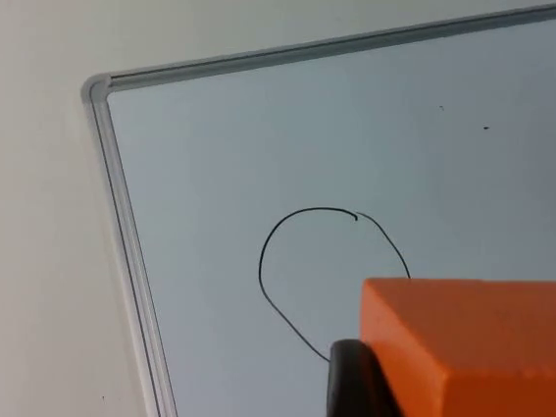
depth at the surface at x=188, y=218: 428 millimeters
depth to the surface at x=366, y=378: 96 millimeters
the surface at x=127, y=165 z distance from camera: 440 millimeters
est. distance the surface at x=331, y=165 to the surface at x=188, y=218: 117 millimeters
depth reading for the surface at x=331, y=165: 460 millimeters
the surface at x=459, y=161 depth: 476 millimeters
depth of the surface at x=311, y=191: 448 millimeters
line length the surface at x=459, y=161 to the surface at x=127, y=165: 255 millimeters
